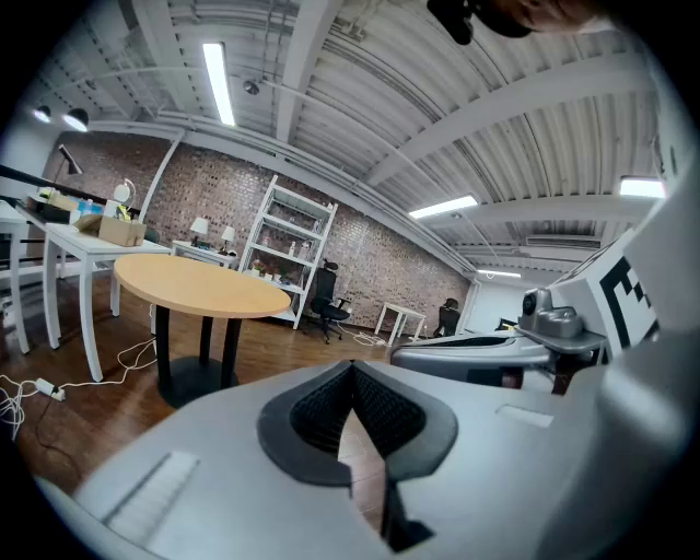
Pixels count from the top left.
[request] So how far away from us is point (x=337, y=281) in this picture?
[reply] Roughly 317.7cm from the viewpoint.
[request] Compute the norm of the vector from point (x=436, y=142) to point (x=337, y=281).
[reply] Best guess: 266.5cm.
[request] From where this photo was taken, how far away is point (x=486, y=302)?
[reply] Maybe 449.3cm.
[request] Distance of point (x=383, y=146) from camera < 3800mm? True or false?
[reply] true
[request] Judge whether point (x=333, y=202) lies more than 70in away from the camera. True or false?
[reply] true
